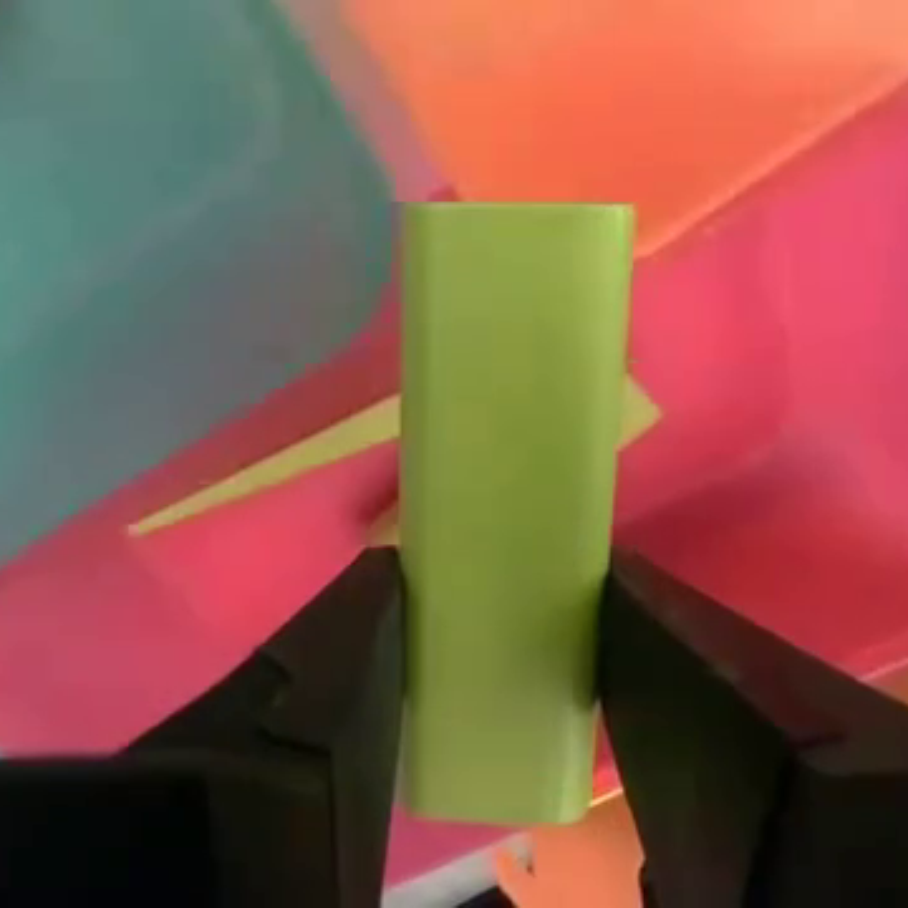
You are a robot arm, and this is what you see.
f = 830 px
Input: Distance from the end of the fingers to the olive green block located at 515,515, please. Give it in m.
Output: About 0.02 m.
